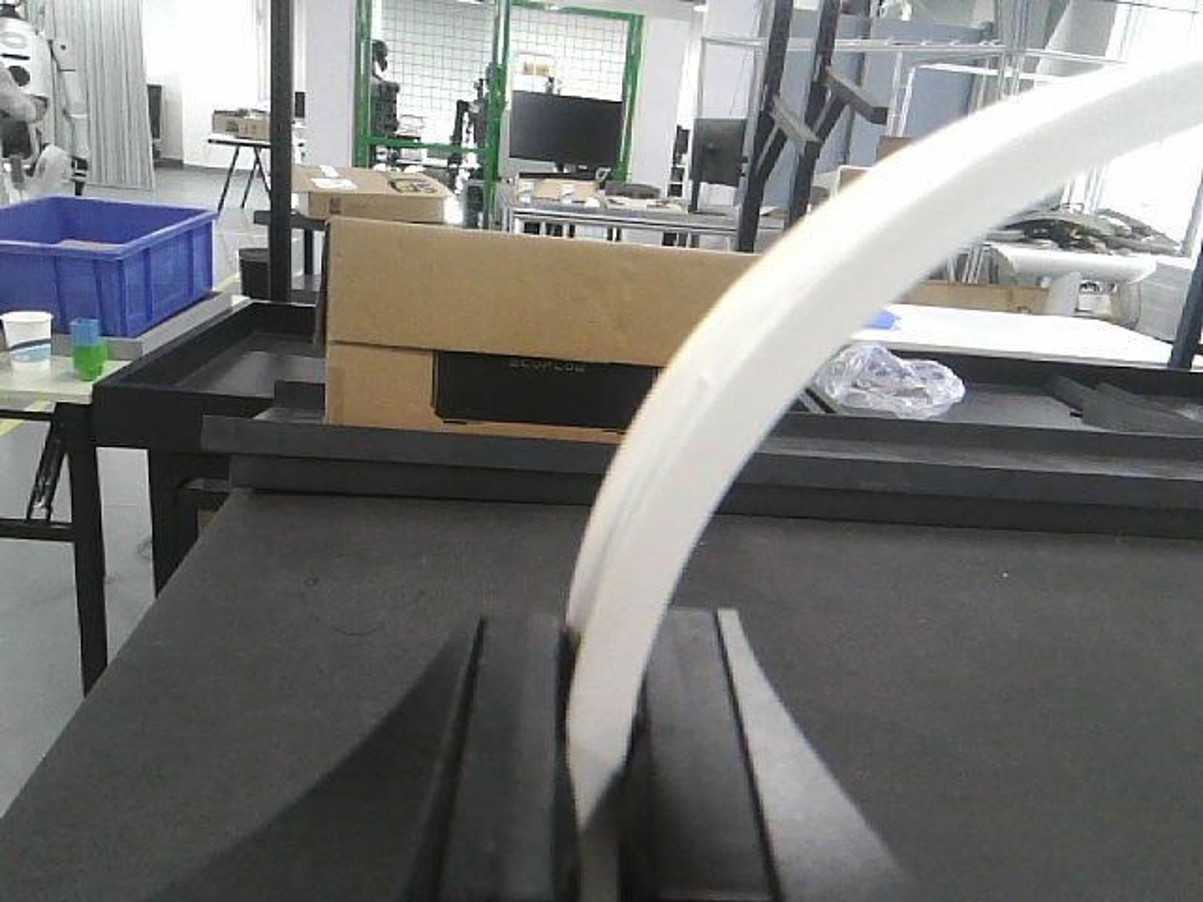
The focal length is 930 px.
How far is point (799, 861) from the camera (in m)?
0.068
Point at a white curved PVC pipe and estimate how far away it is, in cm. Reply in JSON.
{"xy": [871, 243], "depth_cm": 7.8}
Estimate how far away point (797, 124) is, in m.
1.664
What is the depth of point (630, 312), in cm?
97.3
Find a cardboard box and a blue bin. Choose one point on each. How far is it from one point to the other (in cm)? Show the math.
Cardboard box: pixel (495, 333), depth ≈ 96.3 cm
Blue bin: pixel (123, 264), depth ≈ 142.5 cm
Difference in the image plane ≈ 62.5 cm
Depth difference = 142.5 - 96.3 = 46.2 cm
Straight-line distance = √(difference in the image plane² + depth difference²) = √(62.5² + 46.2²) = 77.7 cm
